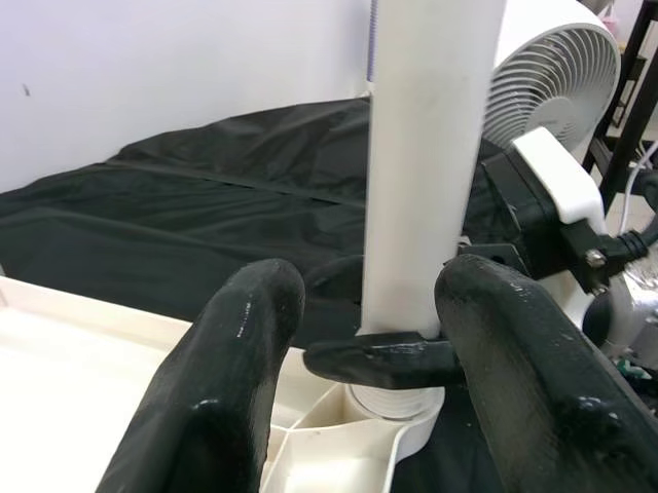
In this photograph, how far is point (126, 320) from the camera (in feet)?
0.881

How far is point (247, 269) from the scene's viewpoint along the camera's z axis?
9.0cm

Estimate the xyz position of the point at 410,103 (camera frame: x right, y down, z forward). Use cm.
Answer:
(2.8, -5.2, 14.9)

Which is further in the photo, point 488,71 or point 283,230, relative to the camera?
point 283,230

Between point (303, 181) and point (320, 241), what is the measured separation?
0.137 m

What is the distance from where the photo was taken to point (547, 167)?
6.62 inches

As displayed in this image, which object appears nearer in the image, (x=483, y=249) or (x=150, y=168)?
(x=483, y=249)

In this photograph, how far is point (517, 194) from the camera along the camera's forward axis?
0.570ft

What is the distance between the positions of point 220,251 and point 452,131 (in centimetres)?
27.8

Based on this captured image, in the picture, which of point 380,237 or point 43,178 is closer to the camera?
point 380,237

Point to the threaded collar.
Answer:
[397, 395]

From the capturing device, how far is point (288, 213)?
45.2cm

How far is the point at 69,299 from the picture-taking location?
0.913 feet

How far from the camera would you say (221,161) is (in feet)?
1.889

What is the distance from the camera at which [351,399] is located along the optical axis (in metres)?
0.230

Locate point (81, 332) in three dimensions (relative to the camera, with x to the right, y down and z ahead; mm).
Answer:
(-164, 56, 274)

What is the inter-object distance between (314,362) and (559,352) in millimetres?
151

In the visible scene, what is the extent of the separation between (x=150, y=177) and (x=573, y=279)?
497 mm
